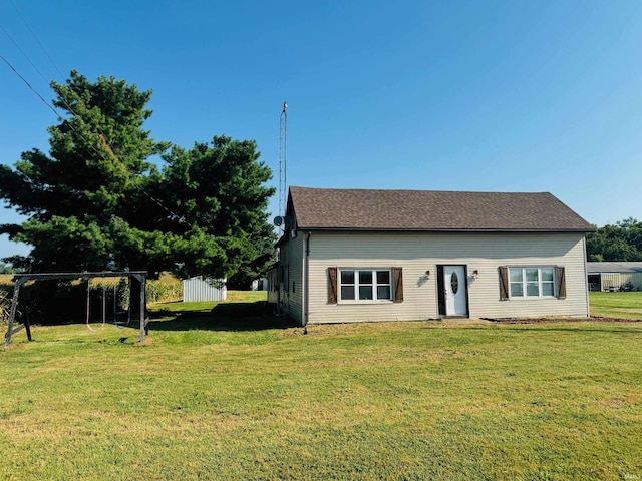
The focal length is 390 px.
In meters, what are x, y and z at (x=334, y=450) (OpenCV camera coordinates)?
(0.14, 2.13, 3.94)

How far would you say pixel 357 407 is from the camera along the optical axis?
5.22 metres

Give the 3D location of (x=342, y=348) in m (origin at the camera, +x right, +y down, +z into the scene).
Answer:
(0.53, 2.65, 9.57)

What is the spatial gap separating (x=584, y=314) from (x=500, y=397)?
1212 centimetres

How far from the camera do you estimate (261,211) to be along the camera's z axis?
1867 cm

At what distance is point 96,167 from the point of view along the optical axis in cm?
1558

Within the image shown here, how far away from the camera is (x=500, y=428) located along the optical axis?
4.46m

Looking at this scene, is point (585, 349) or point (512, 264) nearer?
point (585, 349)

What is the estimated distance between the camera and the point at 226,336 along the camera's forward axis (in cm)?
1187

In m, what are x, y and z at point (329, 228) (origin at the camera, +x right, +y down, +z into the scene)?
(0.30, -0.40, 13.48)

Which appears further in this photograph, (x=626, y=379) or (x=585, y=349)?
(x=585, y=349)

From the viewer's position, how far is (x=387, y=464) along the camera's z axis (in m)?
3.64

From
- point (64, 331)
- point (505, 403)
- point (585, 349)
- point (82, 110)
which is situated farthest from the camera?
point (82, 110)

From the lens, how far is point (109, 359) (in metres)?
8.70

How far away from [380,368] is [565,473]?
13.4 ft

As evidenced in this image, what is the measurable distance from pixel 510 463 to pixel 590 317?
46.3ft

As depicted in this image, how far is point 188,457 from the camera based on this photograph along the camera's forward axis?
383 centimetres

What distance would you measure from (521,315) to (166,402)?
13.4 meters

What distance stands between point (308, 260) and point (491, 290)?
7.04 m

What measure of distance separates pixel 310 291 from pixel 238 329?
112 inches

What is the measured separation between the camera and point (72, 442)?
4.23 metres

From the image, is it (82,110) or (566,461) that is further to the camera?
(82,110)

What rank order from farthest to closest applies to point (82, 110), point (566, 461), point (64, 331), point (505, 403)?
point (82, 110)
point (64, 331)
point (505, 403)
point (566, 461)
